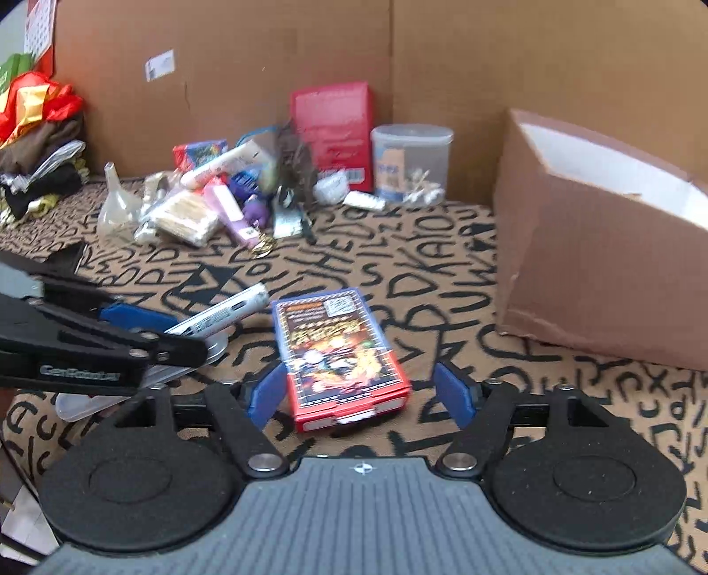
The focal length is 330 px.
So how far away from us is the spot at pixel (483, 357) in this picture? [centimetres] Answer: Maybe 20 cm.
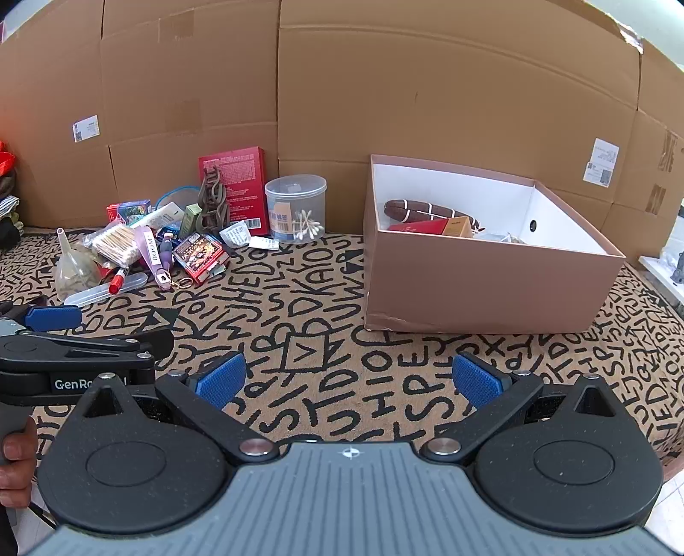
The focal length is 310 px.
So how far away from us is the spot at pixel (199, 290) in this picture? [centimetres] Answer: Maybe 38 cm.
